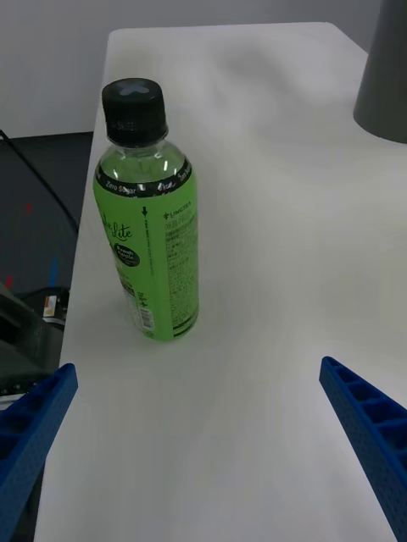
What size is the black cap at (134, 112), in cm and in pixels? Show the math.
True size ≈ 3.4 cm
Endpoints: (129, 78), (140, 146)
Size in the image = √((140 − 129)² + (146 − 78)²) = 69 px
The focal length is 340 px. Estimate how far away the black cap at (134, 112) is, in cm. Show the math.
Depth = focal length × true size / size in the image = 340 × 3.4 / 69 = 16.8 cm
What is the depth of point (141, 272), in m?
0.223
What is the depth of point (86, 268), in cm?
35.2
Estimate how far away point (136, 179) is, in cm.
17.7
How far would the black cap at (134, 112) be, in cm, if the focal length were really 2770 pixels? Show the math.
Depth = focal length × true size / size in the image = 2770 × 3.4 / 69 = 136.5 cm
